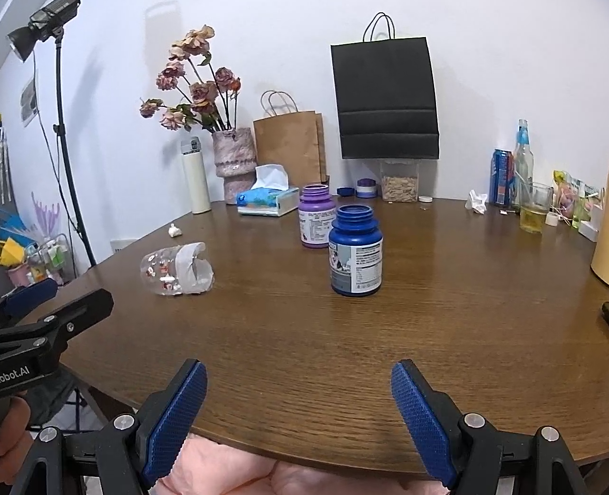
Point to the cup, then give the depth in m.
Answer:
(177, 271), 0.352 m

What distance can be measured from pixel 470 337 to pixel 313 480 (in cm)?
19.4

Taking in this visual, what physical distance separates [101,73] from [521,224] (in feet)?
5.442

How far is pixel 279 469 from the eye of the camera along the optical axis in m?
0.175

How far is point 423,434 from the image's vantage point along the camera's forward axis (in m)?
0.072

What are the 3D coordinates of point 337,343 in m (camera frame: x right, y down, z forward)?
(0.031, 0.089, 0.262)

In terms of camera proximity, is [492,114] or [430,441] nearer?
[430,441]

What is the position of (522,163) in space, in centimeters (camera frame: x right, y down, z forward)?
(60.3, -25.6, 62.7)

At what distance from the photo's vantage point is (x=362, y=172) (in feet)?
2.764

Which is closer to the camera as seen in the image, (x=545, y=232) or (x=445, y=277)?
(x=445, y=277)

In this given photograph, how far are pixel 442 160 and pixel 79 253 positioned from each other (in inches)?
76.14

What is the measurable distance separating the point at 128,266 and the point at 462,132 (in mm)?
898

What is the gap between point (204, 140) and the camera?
0.936m

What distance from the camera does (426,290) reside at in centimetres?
33.3

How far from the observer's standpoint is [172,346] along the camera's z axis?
0.273 m

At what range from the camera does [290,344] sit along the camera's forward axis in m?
0.266

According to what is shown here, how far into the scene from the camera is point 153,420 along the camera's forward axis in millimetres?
64

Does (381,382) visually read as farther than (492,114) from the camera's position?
No
